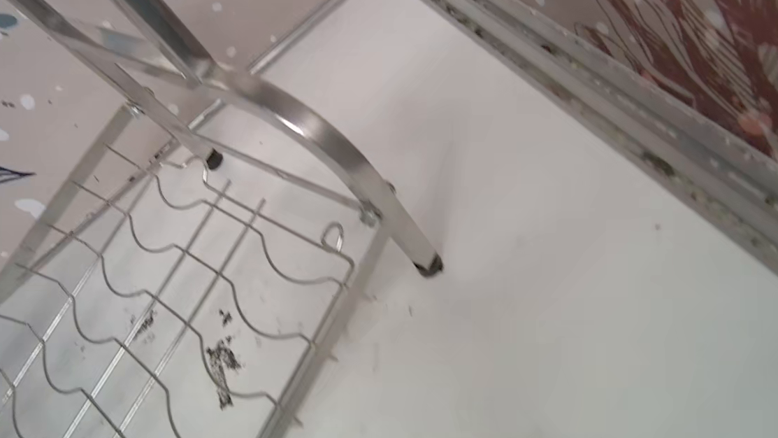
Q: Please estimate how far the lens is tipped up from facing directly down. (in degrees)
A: Roughly 35 degrees.
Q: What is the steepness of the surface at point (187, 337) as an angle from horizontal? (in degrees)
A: Roughly 0 degrees.
